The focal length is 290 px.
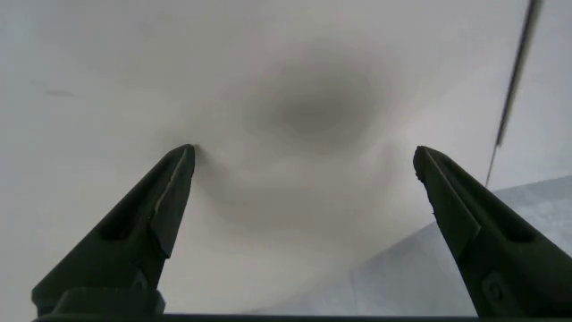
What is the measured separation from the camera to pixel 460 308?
532 mm
